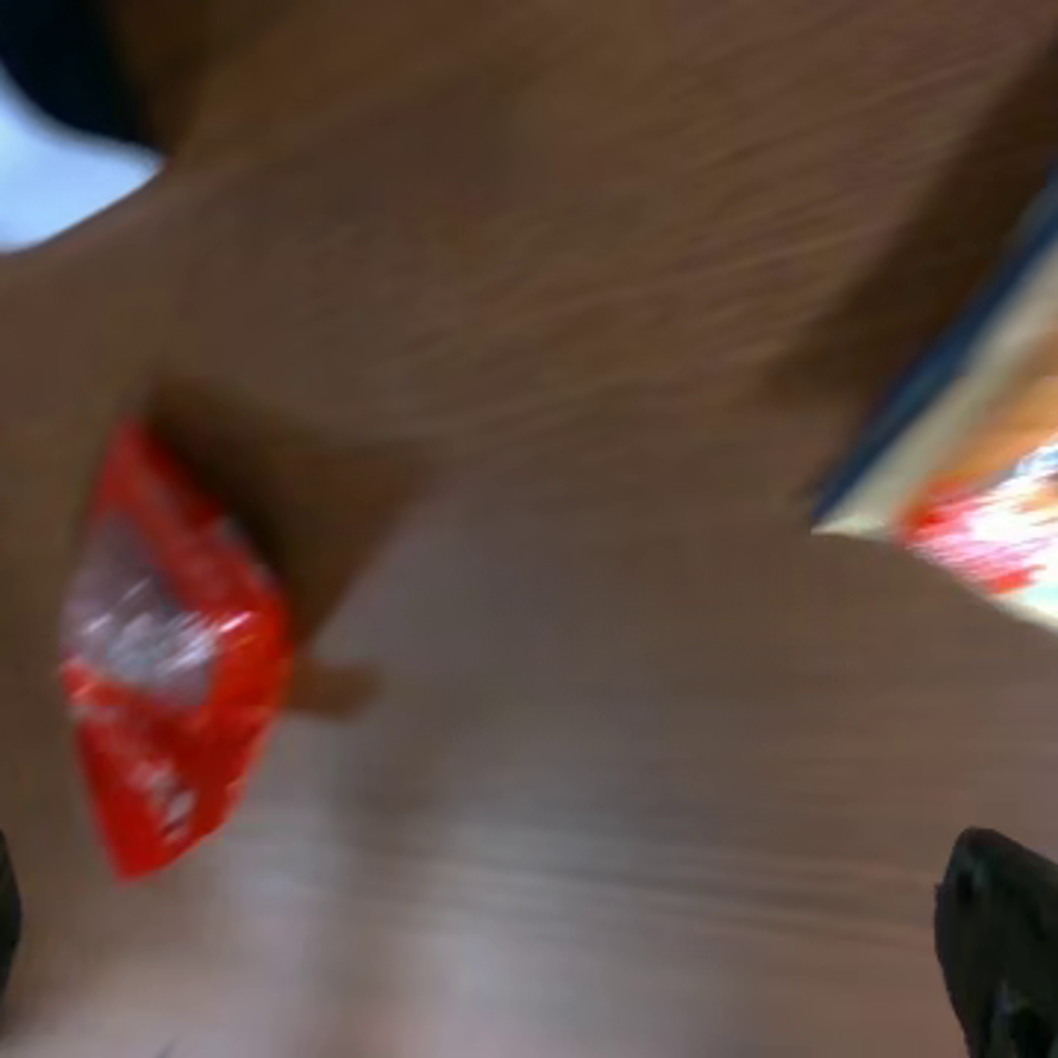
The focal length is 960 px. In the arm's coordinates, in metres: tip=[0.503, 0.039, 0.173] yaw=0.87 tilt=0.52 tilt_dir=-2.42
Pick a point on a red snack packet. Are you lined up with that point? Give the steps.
Red snack packet: at (177, 648)
Going straight down, the gripper lands at: (822, 452)
Offset right in the image ≈ -0.199 m
Offset up in the image ≈ -0.090 m
Image right, in the arm's axes = (cos(yaw), sin(yaw)) = (cos(0.87), sin(0.87)) = (0.645, 0.764)
Image up, in the arm's axes = (-sin(yaw), cos(yaw)) = (-0.764, 0.645)
Move = offset right * image right + offset up * image up = -0.199 * (0.645, 0.764) + (-0.090) * (-0.764, 0.645) = (-0.060, -0.210) m
New position = tip + move = (0.503, 0.039) + (-0.060, -0.210) = (0.443, -0.171) m
Length of the move = sqrt((-0.060)^2 + (-0.210)^2) = 0.218 m
Lined up (within 0.02 m)? 0.218 >= 0.02, so no
